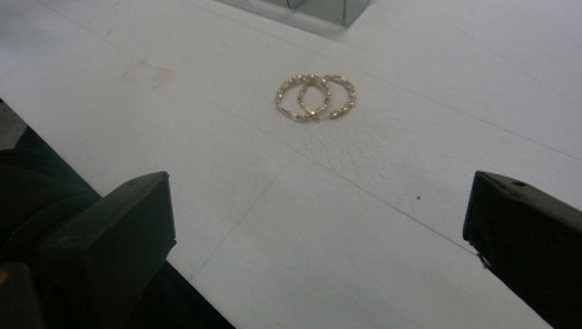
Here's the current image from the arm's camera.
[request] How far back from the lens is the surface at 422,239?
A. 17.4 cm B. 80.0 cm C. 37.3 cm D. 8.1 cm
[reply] A
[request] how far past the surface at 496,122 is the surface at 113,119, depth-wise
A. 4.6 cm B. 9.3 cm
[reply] A
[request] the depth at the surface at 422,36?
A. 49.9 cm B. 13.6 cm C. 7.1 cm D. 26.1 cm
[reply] D
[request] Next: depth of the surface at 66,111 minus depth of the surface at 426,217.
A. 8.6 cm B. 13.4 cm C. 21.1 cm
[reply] A
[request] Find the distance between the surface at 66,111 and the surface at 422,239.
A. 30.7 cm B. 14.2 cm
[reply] A
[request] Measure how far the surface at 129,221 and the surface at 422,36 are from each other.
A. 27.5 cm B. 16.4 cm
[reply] A
